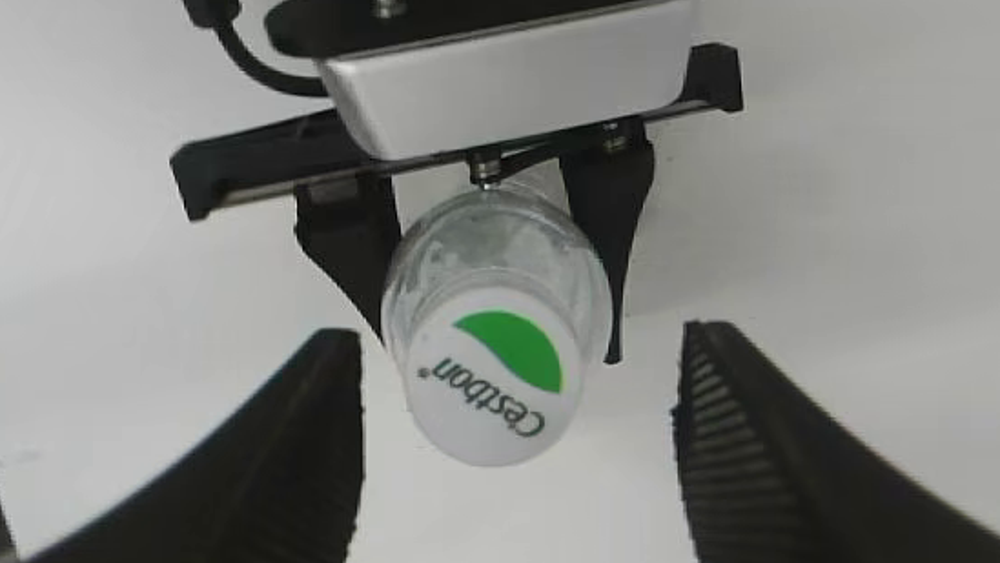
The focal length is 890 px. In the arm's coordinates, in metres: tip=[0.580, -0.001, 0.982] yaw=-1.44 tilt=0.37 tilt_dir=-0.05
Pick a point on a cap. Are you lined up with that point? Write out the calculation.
Cap: pixel (485, 376)
Spot straight below the gripper: (506, 333)
Gap right in the picture ≈ -0.004 m
Gap up in the picture ≈ -0.008 m
Picture right, in the arm's axes = (cos(yaw), sin(yaw)) = (cos(-1.44), sin(-1.44)) = (0.130, -0.991)
Picture up, in the arm's axes = (-sin(yaw), cos(yaw)) = (0.991, 0.130)
Move = gap right × picture right + gap up × picture up = -0.004 × (0.130, -0.991) + (-0.008) × (0.991, 0.130) = (-0.008, 0.003) m
Goal = tip + move = (0.580, -0.001) + (-0.008, 0.003) = (0.572, 0.002) m
Distance to move = √((-0.008)² + 0.003²) = 0.009 m
Lined up (within 0.02 m)? 0.009 < 0.02, so yes
